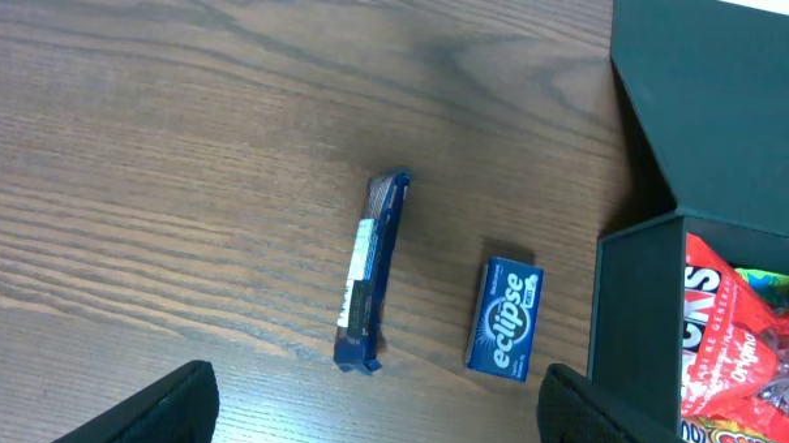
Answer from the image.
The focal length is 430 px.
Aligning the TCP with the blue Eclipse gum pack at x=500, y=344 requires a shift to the right.
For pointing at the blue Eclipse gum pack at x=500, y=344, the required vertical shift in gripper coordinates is down.
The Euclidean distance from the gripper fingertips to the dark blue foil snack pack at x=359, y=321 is 17.3 centimeters.
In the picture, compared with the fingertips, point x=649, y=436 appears lower.
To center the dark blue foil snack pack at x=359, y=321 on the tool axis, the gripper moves 0.9 centimeters to the left and 9.4 centimeters down.
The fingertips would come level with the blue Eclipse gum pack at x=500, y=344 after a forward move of 14.6 centimeters.
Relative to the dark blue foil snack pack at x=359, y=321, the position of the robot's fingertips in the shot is lower.
